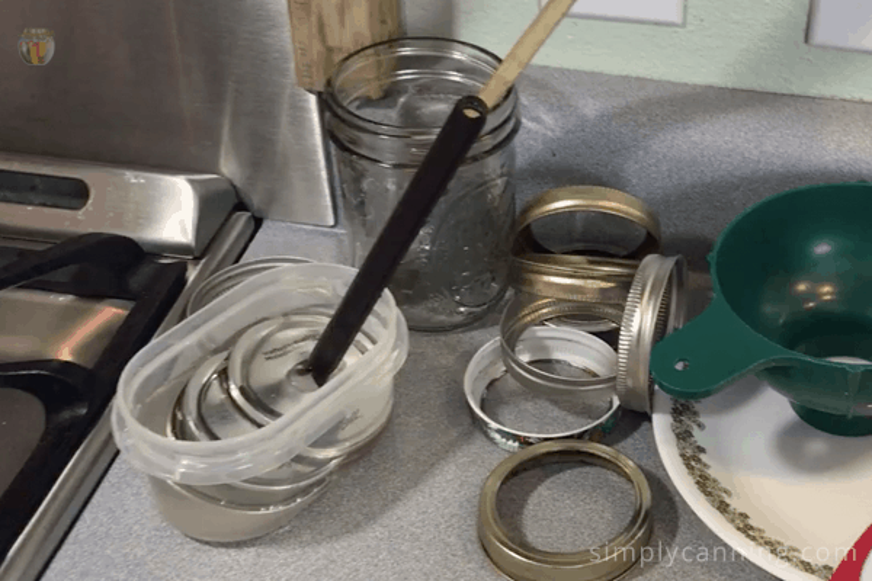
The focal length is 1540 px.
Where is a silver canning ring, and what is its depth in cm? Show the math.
Position in the image: (648, 324)
Endpoints: (627, 407), (667, 257)
Apparent span = sqrt((667 - 627)^2 + (407 - 257)^2) = 155 px
Real span ≈ 6.7 cm
Distance from the camera = focal length * real span / apparent span = 1540 * 6.7 / 155 = 66.6 cm
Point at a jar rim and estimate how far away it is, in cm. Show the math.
Position in the image: (398, 129)
Endpoints: (321, 98), (513, 86)
Apparent span = sqrt((513 - 321)^2 + (98 - 86)^2) = 192 px
Real span ≈ 8.7 cm
Distance from the camera = focal length * real span / apparent span = 1540 * 8.7 / 192 = 69.8 cm
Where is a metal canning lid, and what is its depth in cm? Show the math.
Position in the image: (230, 423)
Endpoints: (186, 387), (300, 491)
Apparent span = sqrt((300 - 186)^2 + (491 - 387)^2) = 154 px
Real span ≈ 6.7 cm
Distance from the camera = focal length * real span / apparent span = 1540 * 6.7 / 154 = 67.0 cm
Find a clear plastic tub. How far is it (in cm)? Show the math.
Position in the image: (263, 442)
Endpoints: (127, 459), (394, 302)
Apparent span = sqrt((394 - 127)^2 + (459 - 302)^2) = 310 px
Real span ≈ 13.2 cm
Distance from the camera = focal length * real span / apparent span = 1540 * 13.2 / 310 = 65.6 cm
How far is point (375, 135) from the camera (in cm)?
69.3
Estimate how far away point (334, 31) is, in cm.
73.8
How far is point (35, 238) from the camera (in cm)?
80.8
